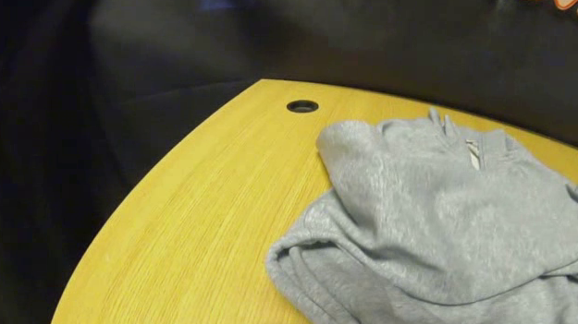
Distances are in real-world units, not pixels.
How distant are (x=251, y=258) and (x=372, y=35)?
0.44 m

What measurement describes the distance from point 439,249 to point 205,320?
8.01 inches

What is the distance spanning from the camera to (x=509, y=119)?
483 millimetres

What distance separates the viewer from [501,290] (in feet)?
0.56

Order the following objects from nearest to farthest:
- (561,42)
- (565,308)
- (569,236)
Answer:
(565,308)
(569,236)
(561,42)

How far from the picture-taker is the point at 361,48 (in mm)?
490

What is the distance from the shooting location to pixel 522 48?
0.38 metres

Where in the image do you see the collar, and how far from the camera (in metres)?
[471,151], 0.366 metres

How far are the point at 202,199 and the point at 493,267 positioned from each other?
0.30 m

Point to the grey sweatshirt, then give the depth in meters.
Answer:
(471, 258), 0.204 meters

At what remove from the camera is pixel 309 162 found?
0.37 metres

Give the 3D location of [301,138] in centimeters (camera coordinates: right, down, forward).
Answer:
(1.6, -3.9, 42.4)

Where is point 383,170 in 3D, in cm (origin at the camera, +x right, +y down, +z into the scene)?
(8.0, 0.7, 24.5)

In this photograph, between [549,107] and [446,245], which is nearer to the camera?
[446,245]

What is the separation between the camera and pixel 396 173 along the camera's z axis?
0.24 meters

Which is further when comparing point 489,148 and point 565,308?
point 489,148

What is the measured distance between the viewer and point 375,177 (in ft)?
0.79

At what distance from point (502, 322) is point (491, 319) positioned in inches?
0.42

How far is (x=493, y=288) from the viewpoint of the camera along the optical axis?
0.17 metres
